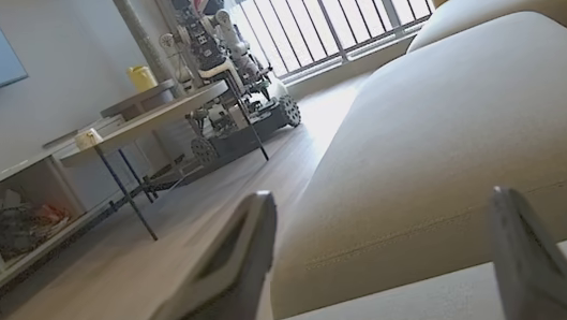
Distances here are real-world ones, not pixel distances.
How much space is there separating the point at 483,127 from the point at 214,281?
65.5cm

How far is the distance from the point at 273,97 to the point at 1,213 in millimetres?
1529

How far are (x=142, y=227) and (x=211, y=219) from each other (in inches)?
21.85

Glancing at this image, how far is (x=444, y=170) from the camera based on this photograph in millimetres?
610

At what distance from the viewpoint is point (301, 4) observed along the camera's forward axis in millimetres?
4183

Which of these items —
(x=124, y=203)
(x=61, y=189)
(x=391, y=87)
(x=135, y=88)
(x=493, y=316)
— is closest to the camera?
(x=493, y=316)

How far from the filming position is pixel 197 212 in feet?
8.16

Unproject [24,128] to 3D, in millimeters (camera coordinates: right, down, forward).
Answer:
(-1347, -167, 3037)

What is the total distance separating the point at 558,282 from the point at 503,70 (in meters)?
0.89

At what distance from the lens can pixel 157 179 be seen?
10.578 ft

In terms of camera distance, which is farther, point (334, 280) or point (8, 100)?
point (8, 100)

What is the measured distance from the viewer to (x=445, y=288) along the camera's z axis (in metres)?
0.37

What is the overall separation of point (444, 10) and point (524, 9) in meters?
0.62

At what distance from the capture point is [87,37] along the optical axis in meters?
3.59

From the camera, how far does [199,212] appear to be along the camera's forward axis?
2.47m

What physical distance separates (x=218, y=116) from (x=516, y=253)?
3.27 m

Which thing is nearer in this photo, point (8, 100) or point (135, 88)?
point (8, 100)

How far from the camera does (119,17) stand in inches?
152.63

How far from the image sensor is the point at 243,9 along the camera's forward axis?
14.319ft

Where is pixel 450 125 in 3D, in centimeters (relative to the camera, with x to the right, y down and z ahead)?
(24.2, -5.1, 74.1)

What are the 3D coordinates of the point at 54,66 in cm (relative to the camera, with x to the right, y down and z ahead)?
(-130.8, -54.4, 331.4)

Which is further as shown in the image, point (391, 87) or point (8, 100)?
point (8, 100)

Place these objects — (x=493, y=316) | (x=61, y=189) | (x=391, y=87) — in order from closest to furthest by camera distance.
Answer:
(x=493, y=316), (x=391, y=87), (x=61, y=189)
